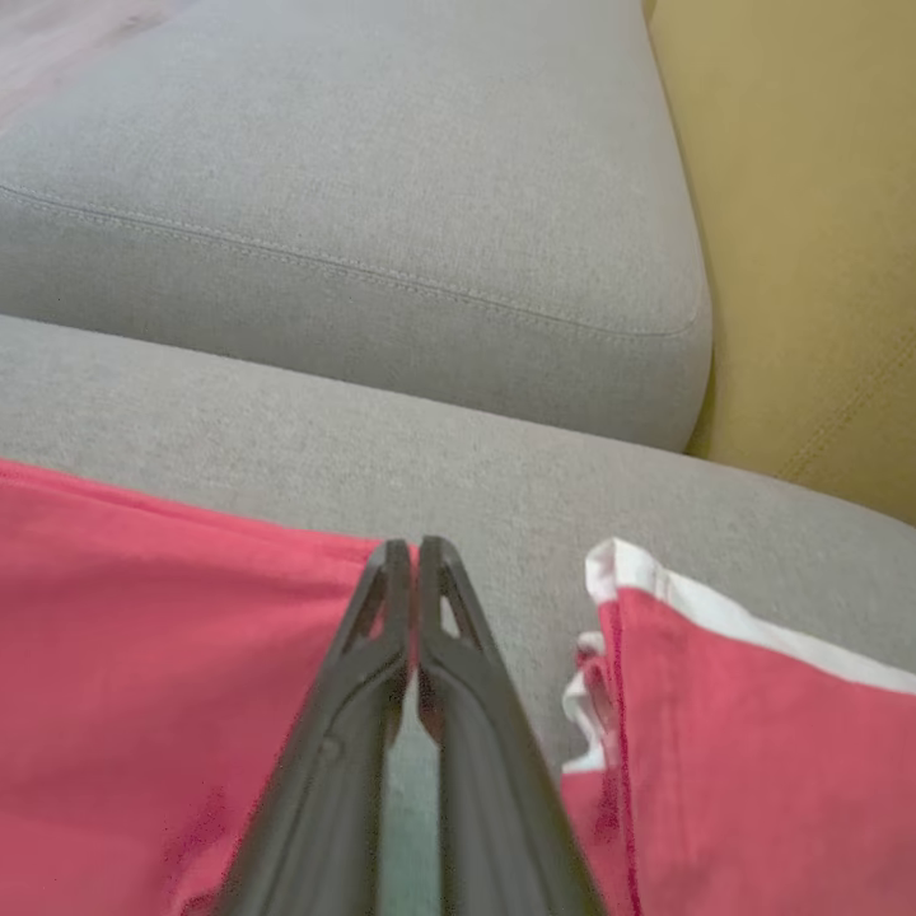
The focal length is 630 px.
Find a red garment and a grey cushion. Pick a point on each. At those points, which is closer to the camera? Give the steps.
Red garment: pixel (803, 784), depth ≈ 15.2 cm
Grey cushion: pixel (350, 188), depth ≈ 45.1 cm
Comparison: 15.2 < 45.1
Closer: red garment
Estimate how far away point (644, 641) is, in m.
0.162
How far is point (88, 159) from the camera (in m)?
0.444
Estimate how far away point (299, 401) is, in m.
0.298
